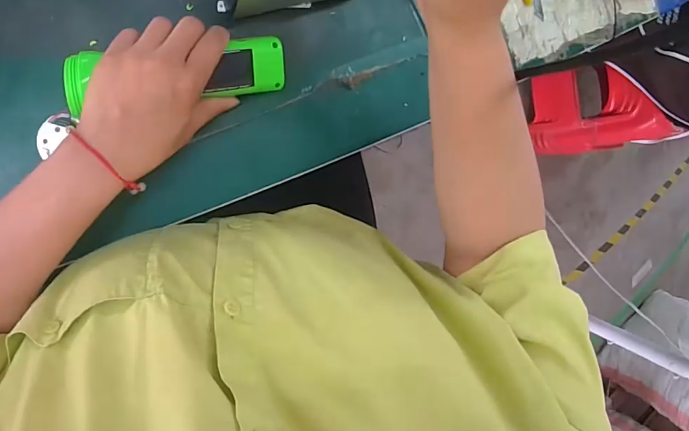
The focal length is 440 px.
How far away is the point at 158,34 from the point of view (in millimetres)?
254

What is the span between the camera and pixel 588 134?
3.412 feet

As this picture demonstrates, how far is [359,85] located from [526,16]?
23.0 centimetres

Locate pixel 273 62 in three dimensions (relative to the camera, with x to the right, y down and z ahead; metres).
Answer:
(-0.049, -0.113, 0.306)

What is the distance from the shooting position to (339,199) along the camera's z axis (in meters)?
0.519

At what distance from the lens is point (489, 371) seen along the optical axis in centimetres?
22.7

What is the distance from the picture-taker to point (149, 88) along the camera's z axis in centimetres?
23.8

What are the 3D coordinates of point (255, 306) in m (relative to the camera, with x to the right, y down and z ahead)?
(-0.049, 0.052, 0.239)

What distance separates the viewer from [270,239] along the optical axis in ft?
0.954

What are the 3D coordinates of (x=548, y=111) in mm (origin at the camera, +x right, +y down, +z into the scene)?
(627, -278, 1170)

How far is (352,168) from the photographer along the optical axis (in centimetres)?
56.6

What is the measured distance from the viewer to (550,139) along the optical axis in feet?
3.835

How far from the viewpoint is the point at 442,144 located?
277 millimetres
